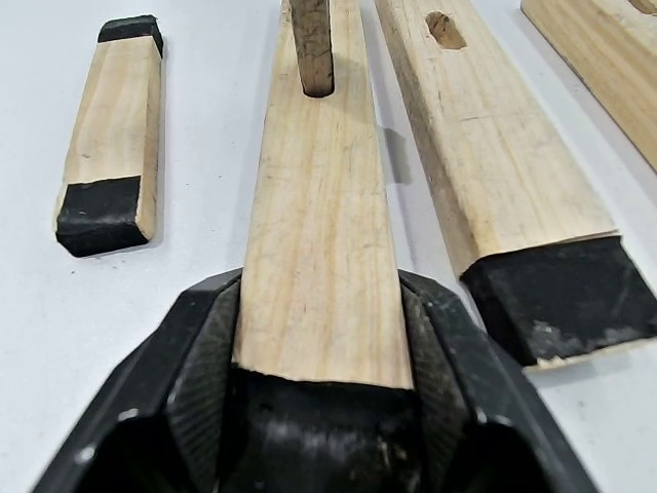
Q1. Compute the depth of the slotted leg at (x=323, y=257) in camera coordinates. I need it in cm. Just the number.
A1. 8.6

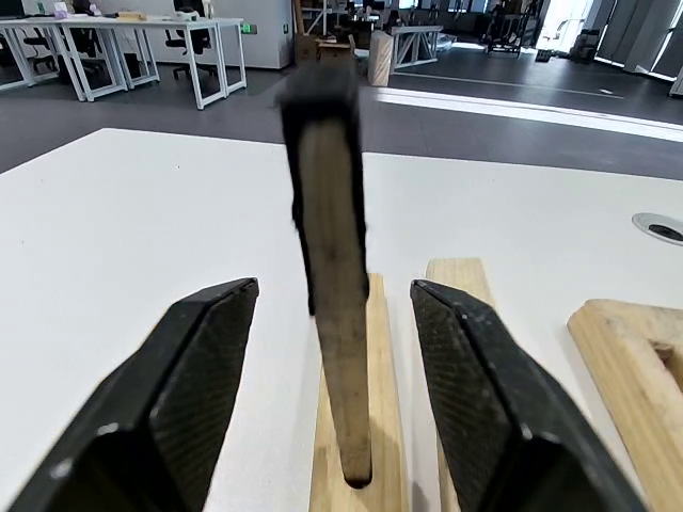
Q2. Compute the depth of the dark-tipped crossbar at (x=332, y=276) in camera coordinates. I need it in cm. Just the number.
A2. 6.3

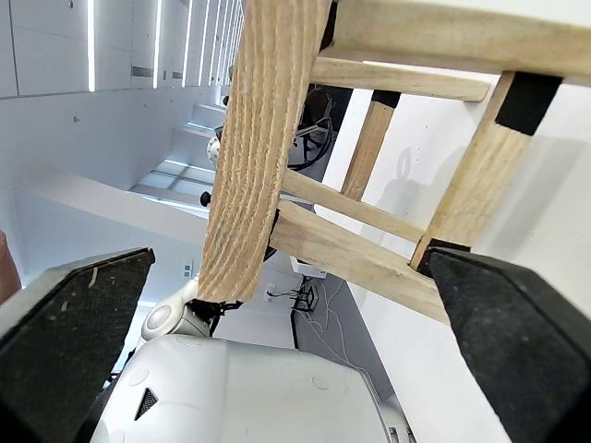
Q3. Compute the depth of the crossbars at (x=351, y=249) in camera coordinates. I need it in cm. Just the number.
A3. 14.0

